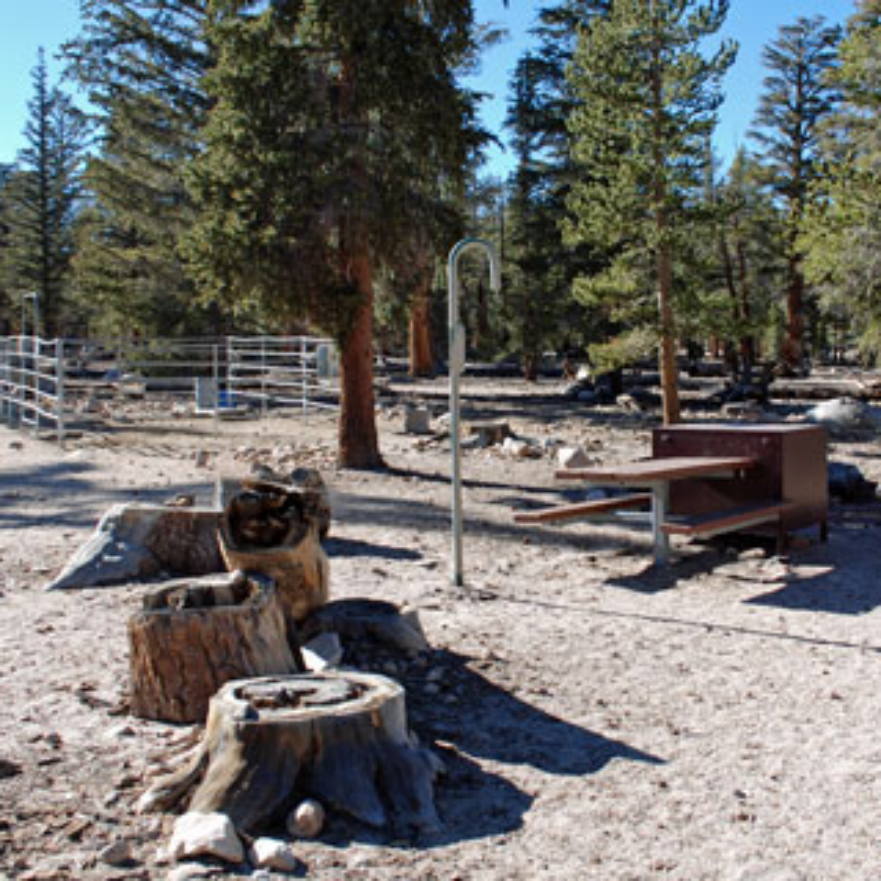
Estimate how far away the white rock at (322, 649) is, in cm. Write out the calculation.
Endpoints: (300, 652), (344, 652)
Physical size ≈ 20.9 cm
Apparent size = 344 − 300 = 44 px
Focal length ≈ 1010 px
Depth = focal length × physical size ÷ apparent size = 1010 × 20.9 ÷ 44 = 479.8 cm
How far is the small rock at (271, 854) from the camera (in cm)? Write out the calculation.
Endpoints: (250, 852), (297, 858)
Physical size ≈ 14.1 cm
Apparent size = √((297 − 250)² + (858 − 852)²) = 47 px
Depth = focal length × physical size ÷ apparent size = 1010 × 14.1 ÷ 47 = 303.0 cm
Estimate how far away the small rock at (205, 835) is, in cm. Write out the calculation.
Endpoints: (167, 843), (245, 847)
Physical size ≈ 23.4 cm
Apparent size = √((245 − 167)² + (847 − 843)²) = 78 px
Depth = focal length × physical size ÷ apparent size = 1010 × 23.4 ÷ 78 = 303.0 cm
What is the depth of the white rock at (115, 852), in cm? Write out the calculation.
Endpoints: (97, 859), (136, 859)
Physical size ≈ 11.8 cm
Apparent size = 136 − 97 = 39 px
Depth = focal length × physical size ÷ apparent size = 1010 × 11.8 ÷ 39 = 305.6 cm
